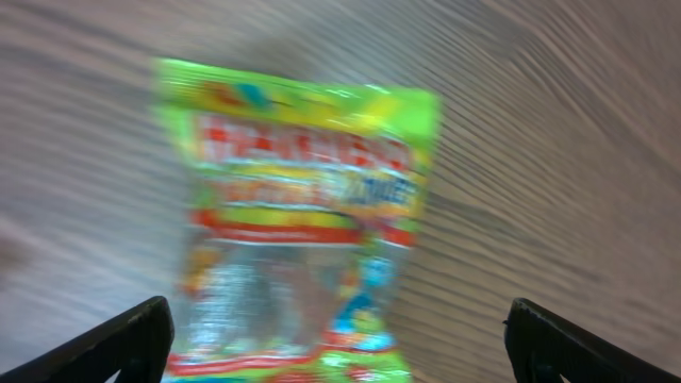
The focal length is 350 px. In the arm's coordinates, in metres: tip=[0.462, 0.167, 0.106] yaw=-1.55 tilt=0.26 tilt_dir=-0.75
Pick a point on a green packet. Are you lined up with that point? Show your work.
Green packet: at (305, 153)
Spot straight below the gripper: (303, 204)
Error right in the picture ~ 0.002 m
Error up in the picture ~ 0.030 m
Picture right, in the arm's axes = (cos(yaw), sin(yaw)) = (cos(-1.55), sin(-1.55)) = (0.021, -1.000)
Picture up, in the arm's axes = (-sin(yaw), cos(yaw)) = (1.000, 0.021)
Move = error right * picture right + error up * picture up = 0.002 * (0.021, -1.000) + 0.030 * (1.000, 0.021) = (0.030, -0.001) m
Target = tip + move = (0.462, 0.167) + (0.030, -0.001) = (0.492, 0.166) m
Distance to move = sqrt(0.030**2 + (-0.001)**2) = 0.030 m
Lined up (within 0.02 m)? 0.030 >= 0.02, so no
